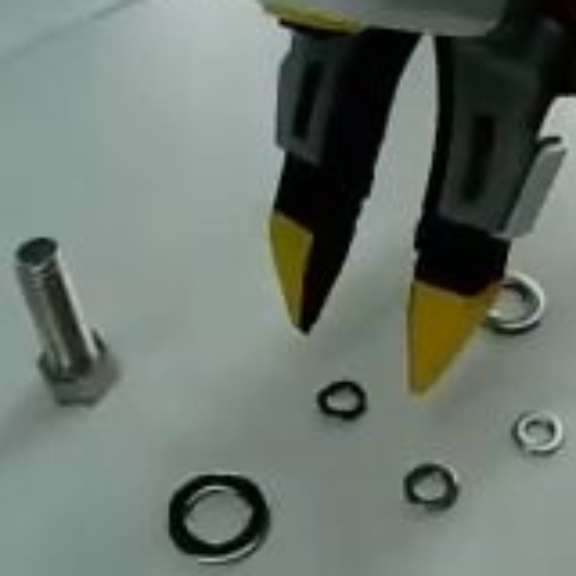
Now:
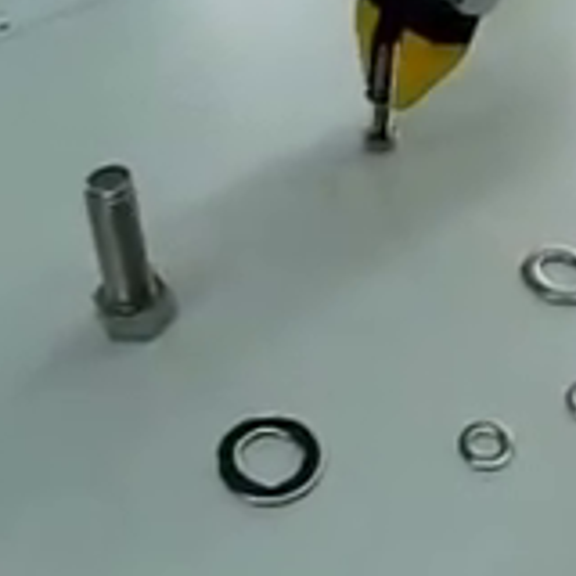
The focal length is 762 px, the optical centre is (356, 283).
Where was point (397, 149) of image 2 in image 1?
hidden
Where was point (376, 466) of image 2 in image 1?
[323, 516]
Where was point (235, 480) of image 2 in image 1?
[184, 541]
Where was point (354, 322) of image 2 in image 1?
[296, 369]
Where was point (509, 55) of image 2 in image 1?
hidden
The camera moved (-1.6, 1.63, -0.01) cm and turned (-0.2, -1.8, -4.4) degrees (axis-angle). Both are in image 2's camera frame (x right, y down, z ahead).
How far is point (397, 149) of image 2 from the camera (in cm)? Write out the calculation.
Match in image 1: hidden, so can't triangulate
Depth ≈ 39.3 cm
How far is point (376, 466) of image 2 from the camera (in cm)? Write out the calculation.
Match in image 1: (323, 516)
Lens distortion: too large to triangulate
Depth ≈ 24.9 cm
